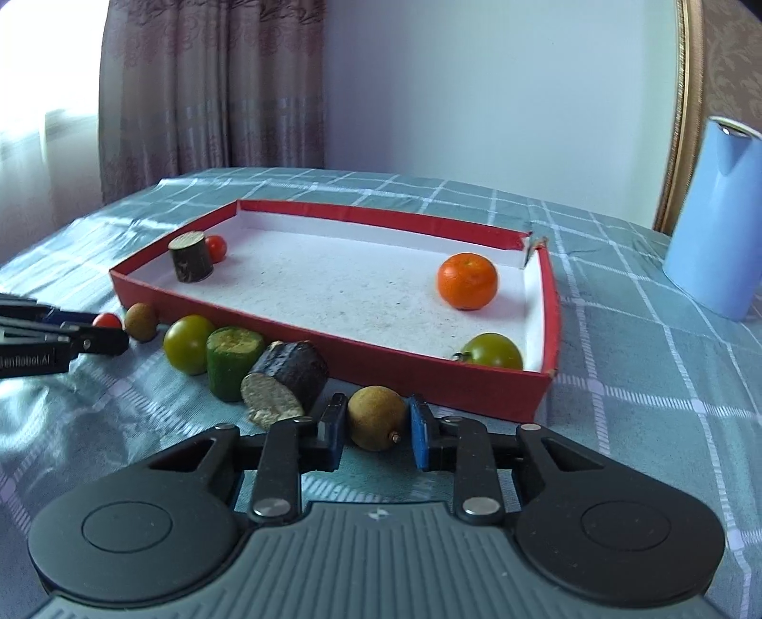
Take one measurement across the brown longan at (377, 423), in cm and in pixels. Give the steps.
Actual size ≈ 2.6 cm
Endpoints: (377, 385), (377, 452)
Size in pixels = 452 − 385 = 67 px
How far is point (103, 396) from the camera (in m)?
0.17
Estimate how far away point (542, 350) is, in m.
0.19
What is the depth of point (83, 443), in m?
0.13
